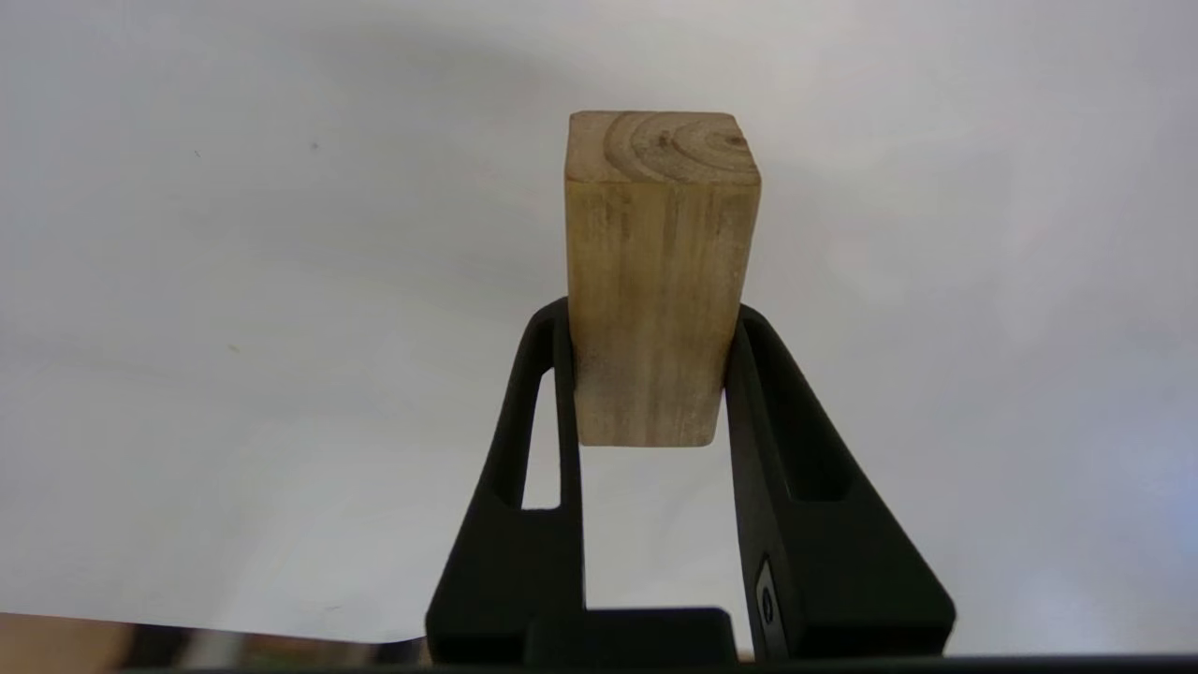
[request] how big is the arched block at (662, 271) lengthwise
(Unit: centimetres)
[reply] Around 6.3cm long.
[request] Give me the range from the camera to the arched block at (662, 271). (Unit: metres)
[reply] Around 0.097m.
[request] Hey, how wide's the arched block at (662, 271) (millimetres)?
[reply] Probably around 29mm.
